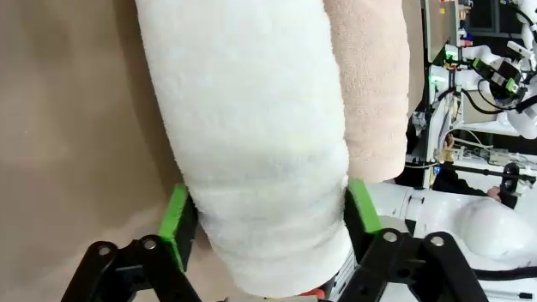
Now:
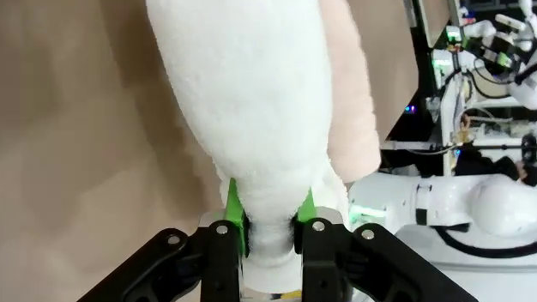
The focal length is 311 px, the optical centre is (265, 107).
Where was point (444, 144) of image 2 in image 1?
[428, 160]
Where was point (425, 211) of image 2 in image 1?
[414, 223]
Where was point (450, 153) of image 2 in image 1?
[431, 169]
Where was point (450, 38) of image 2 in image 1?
[448, 56]
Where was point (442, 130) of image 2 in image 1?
[427, 146]
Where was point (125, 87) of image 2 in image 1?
hidden
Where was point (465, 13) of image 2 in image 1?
[463, 35]
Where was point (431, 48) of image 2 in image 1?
[429, 63]
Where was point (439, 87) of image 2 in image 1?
[431, 102]
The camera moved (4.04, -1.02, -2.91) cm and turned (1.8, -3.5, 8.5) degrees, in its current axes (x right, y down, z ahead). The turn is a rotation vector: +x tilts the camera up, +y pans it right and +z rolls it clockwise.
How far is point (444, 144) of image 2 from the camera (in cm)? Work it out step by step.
Same point in image 1: (428, 160)
Lens distortion: too large to triangulate
Depth by eye ≈ 158.4 cm
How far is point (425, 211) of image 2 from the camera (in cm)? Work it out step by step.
Same point in image 1: (414, 223)
Lens distortion: too large to triangulate
Depth by eye ≈ 57.2 cm
